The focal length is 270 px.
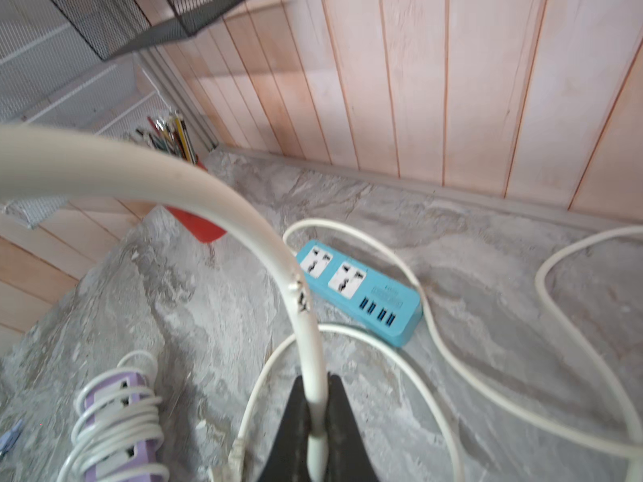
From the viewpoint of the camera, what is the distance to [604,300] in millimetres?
239

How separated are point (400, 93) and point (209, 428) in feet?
1.447

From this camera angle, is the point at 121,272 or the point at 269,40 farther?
the point at 121,272

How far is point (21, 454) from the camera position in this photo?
36.8 cm

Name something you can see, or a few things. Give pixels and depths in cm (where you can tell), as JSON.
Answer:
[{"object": "cord", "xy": [217, 187]}, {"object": "blue power strip", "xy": [361, 287], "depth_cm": 30.0}]

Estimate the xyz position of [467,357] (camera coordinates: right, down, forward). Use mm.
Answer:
(136, 101, 252)

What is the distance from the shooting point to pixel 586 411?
0.205 meters

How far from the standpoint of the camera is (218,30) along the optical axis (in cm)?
46.3

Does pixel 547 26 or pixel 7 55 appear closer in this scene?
pixel 547 26

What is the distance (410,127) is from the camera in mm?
377

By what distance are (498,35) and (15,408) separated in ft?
2.611

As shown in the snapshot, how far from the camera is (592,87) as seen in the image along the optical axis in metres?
0.236

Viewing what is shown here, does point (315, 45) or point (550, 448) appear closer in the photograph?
point (550, 448)

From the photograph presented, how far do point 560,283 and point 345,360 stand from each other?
221 millimetres

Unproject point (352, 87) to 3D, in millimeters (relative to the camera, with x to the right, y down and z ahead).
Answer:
(44, -208, 388)

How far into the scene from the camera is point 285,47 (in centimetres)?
40.4

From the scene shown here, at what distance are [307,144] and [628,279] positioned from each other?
1.550ft

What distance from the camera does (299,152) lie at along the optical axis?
1.867ft
